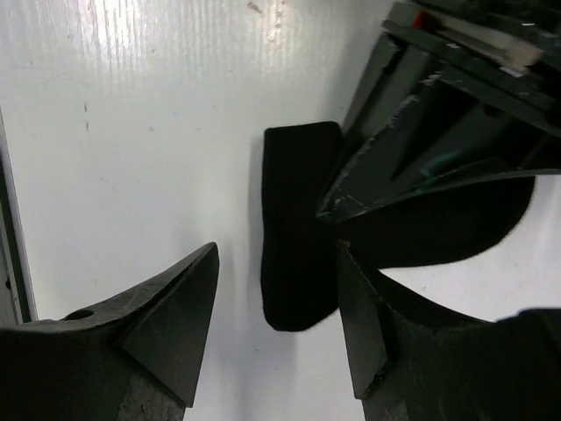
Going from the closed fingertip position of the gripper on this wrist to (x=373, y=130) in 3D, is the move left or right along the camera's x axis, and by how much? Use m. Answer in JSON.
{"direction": "right", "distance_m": 0.038}

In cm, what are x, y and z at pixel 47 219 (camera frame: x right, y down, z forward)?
(-11.3, 0.5, 16.1)

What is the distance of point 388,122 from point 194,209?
102mm

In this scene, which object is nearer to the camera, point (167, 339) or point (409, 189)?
point (167, 339)

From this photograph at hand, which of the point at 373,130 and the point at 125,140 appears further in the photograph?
the point at 125,140

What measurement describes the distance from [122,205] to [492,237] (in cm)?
21.2

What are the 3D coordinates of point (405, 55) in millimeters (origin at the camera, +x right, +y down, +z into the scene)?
(42, -55, 122)

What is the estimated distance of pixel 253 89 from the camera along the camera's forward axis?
166mm

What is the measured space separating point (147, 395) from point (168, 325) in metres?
0.02

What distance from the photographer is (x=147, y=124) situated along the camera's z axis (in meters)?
0.16

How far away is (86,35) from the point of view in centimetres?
14.6

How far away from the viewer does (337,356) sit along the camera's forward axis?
21.6cm

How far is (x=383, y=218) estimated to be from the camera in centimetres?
19.2

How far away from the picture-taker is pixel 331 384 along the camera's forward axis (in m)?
0.22

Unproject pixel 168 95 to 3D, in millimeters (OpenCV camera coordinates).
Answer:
(-55, -52, 159)

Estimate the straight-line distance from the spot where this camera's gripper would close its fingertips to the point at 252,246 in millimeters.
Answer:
39

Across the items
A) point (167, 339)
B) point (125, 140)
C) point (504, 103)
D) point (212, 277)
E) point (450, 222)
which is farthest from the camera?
point (450, 222)

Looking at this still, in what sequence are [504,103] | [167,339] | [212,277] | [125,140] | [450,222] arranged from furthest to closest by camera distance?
[450,222] > [125,140] > [212,277] > [504,103] > [167,339]

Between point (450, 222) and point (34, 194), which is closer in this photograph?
point (34, 194)

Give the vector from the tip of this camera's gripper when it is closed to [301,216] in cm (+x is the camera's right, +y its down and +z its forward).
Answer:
(1.2, -1.5, 3.1)

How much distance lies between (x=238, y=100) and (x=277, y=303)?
0.11 metres

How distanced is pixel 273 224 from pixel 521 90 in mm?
117

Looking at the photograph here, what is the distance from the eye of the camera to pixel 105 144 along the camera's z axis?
158mm

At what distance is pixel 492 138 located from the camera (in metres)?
0.14

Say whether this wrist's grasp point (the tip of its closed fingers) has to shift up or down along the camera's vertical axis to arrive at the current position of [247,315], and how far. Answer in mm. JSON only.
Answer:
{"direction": "down", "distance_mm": 42}

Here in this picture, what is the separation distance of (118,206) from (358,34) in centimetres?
14.5

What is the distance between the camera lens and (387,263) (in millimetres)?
202
